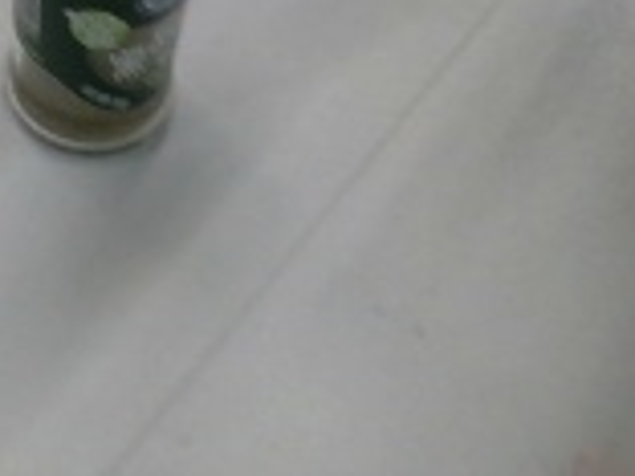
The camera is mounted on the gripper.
Point (429, 71) — depth?
a. 17.7 inches b. 30.1 inches c. 10.4 inches
=> c.
Pick the nearer of point (474, 136) and point (26, 42).
a. point (474, 136) b. point (26, 42)
=> b.
Which one's further back, point (466, 396) or point (620, 50)?
a. point (466, 396) b. point (620, 50)
=> b.
What distance is point (160, 67) from the camera at?
a. 23.6 inches b. 7.9 inches c. 13.6 inches
=> b.
